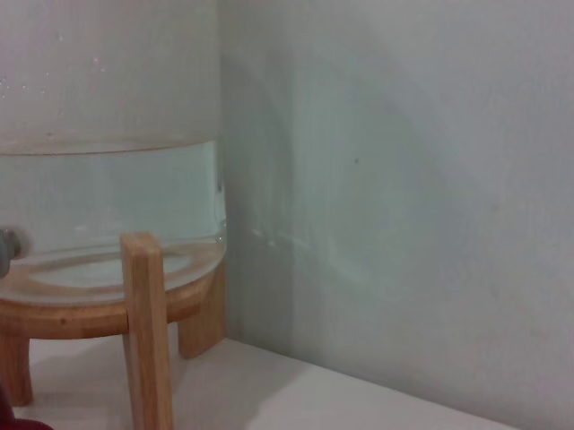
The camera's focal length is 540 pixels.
Prompt: How far away does point (118, 135) sit from the point where this was shot? I need it in centimeters.
Response: It's roughly 28cm from the lens.

Prompt: Is point (178, 280) nearer than 20cm to the camera or not? True or false?
Response: false

Prompt: What's the distance to point (481, 264) from the camera position? I need it in centimeters.
Response: Point (481, 264) sits about 35cm away.

Prompt: What's the depth of point (348, 121) in this frame? I need it in centimeters.
Response: 37cm, roughly.

Prompt: How much distance separates the camera from point (136, 313)? I need it in centimeters.
Response: Close to 26cm.

